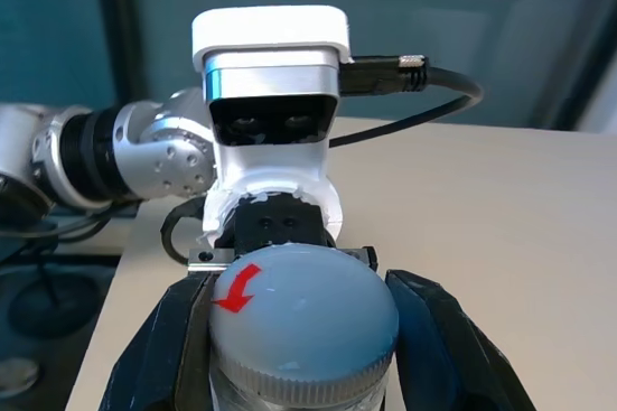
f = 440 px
Operator: Measure the width of the grey cap from the image.
A. 4.8 cm
B. 8.9 cm
Robot: A
Operator: What distance separates the grey cap from the camera?
A. 11.5 cm
B. 21.9 cm
Robot: A
Operator: Distance of the red arrow from the lens?
A. 39.3 cm
B. 21.7 cm
C. 71.2 cm
D. 12.0 cm
Robot: D
